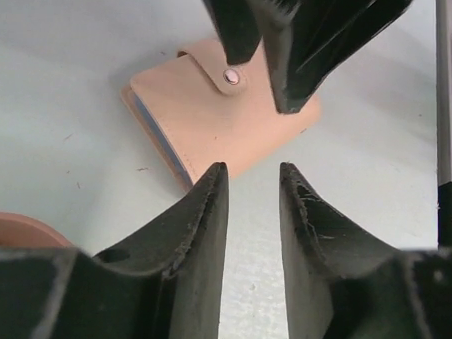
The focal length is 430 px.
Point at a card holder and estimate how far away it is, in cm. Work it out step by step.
Pixel: (197, 100)
Endpoints: (185, 47), (260, 158)
Size in the image = sqrt((260 - 185)^2 + (158 - 47)^2) = 134 px
Actual size ≈ 7.6 cm
Depth = focal length * actual size / size in the image = 430 * 7.6 / 134 = 24.4 cm
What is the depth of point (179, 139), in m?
0.222
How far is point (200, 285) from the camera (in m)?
0.078
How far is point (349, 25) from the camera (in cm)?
17.7
